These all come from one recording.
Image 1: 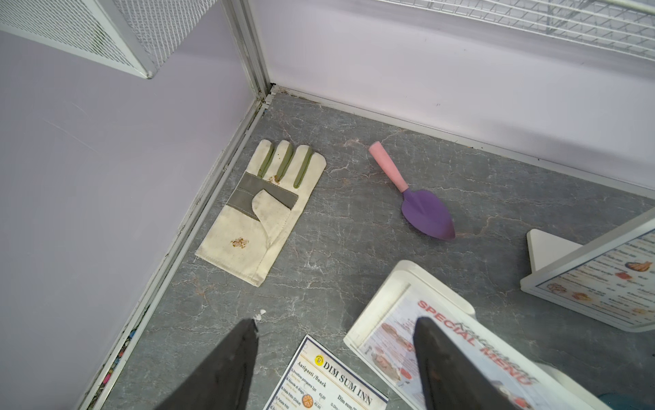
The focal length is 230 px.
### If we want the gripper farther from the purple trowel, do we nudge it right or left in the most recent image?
Left.

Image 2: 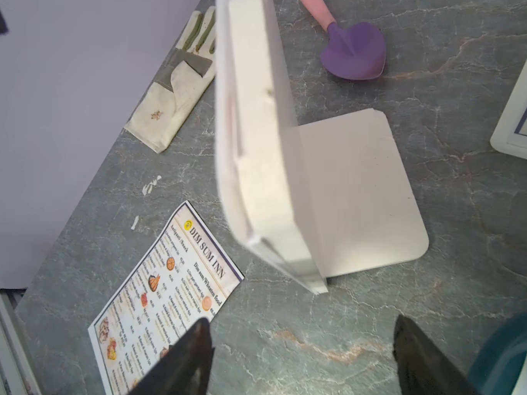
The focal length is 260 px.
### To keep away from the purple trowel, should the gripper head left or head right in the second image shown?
Left.

